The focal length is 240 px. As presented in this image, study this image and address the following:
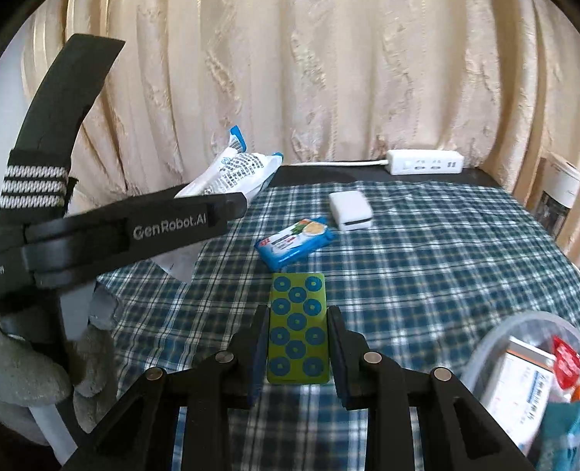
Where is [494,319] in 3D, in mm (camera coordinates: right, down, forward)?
(210, 82, 164)

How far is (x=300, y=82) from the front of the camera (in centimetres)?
35.7

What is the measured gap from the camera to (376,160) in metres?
0.463

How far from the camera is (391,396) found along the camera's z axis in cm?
5.0

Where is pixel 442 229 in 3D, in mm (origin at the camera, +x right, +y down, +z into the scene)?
(213, -11, 283)

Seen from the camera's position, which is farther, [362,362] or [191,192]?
[191,192]

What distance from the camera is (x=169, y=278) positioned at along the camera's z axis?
0.280 m

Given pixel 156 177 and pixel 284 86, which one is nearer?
pixel 284 86

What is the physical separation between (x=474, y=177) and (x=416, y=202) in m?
0.223

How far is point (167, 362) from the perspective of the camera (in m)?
0.184

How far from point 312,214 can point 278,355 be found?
0.265 metres

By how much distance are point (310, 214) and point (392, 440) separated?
0.321 meters

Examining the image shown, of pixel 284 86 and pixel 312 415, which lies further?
pixel 284 86

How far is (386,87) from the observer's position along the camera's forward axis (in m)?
0.355

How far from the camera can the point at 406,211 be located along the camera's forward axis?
1.079 ft

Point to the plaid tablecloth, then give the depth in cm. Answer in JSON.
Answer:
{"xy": [430, 267], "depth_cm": 23.7}

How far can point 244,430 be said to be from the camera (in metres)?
0.133

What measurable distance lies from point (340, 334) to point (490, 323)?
201 mm
